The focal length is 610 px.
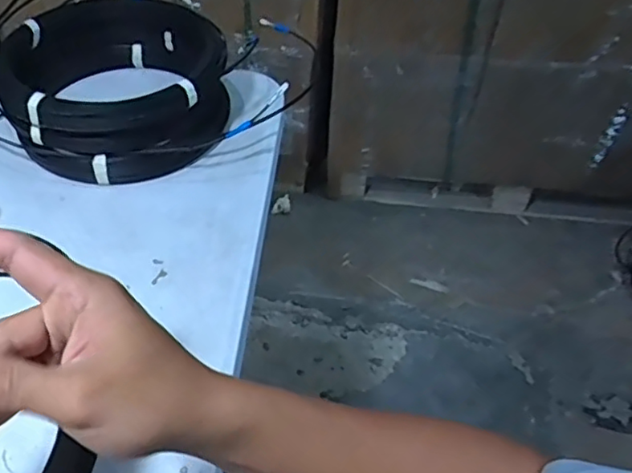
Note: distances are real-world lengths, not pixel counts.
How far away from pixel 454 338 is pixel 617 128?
1.998ft

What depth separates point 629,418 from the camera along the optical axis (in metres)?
1.33

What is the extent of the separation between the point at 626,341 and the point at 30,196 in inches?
50.58

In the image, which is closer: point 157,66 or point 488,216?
point 157,66

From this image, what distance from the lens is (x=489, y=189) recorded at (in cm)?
172.0

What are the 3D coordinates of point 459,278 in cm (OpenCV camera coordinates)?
(34.9, 11.1, 158.4)

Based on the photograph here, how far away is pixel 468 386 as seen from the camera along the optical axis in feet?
4.51

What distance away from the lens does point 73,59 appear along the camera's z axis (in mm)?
895

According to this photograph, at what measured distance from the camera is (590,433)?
4.311 feet

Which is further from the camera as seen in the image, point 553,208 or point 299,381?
point 553,208

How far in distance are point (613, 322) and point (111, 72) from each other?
1.21 metres

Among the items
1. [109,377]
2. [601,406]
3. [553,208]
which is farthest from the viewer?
[553,208]

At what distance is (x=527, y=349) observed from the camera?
1429 millimetres

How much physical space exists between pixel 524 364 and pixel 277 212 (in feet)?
2.43

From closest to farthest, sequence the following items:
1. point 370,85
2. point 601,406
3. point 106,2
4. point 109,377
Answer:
point 109,377, point 106,2, point 601,406, point 370,85

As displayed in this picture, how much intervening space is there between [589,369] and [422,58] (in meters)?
0.76

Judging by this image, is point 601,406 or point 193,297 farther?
point 601,406

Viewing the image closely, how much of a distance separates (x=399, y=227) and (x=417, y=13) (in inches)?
22.94

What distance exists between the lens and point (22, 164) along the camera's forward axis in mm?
741

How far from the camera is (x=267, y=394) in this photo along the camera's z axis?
0.31m

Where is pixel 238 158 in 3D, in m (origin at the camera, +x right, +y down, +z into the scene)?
(-0.102, -0.100, 0.790)

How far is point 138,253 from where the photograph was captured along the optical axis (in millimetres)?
661

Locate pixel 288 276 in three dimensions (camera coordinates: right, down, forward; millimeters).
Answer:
(-75, 104, 1564)
